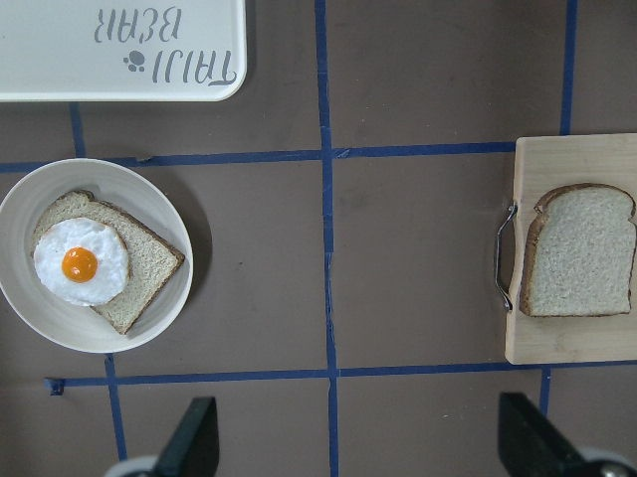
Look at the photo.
Q: The bread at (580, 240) is fixed in place; which horizontal direction should the round off-white plate at (70, 325) be shifted to reach it?
A: right
Q: For the bread to reach the round off-white plate at (70, 325), which vertical direction in the image does it need to move?
A: down
Q: Hey, can you tell me if the egg-bearing slice is narrower than 200 millimetres? Return a boolean.
A: True
Q: quick one: does the egg-bearing slice move right or left to get to the bread?
A: right
